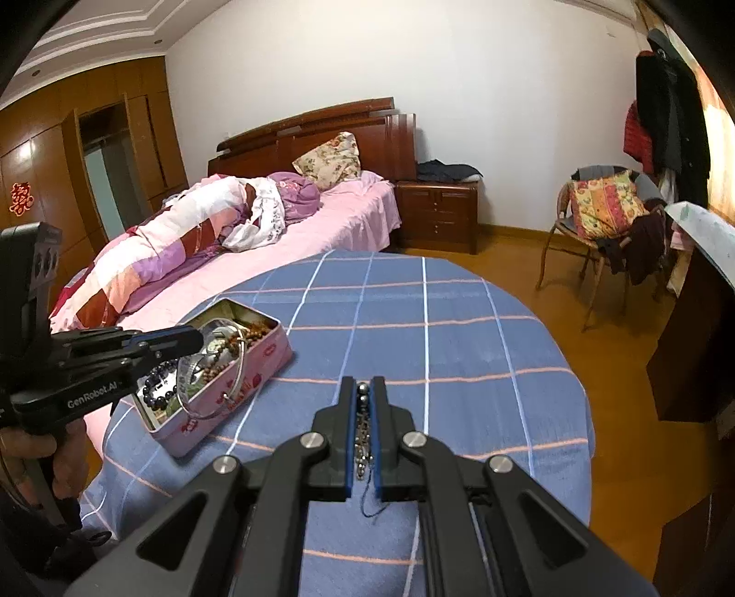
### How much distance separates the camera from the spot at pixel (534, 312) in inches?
Around 47.5 inches.

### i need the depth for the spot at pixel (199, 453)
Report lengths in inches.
Around 9.2 inches.

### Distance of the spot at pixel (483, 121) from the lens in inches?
Around 58.0 inches.

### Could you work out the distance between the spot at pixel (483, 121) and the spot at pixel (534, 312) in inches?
Around 53.2 inches.

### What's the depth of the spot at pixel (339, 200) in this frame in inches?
Around 59.8 inches.

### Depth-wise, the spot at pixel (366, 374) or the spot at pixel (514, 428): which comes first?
The spot at pixel (514, 428).

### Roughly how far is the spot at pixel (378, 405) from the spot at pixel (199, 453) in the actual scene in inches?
Around 9.7 inches.

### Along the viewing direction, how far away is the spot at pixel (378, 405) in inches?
Around 3.9 inches.

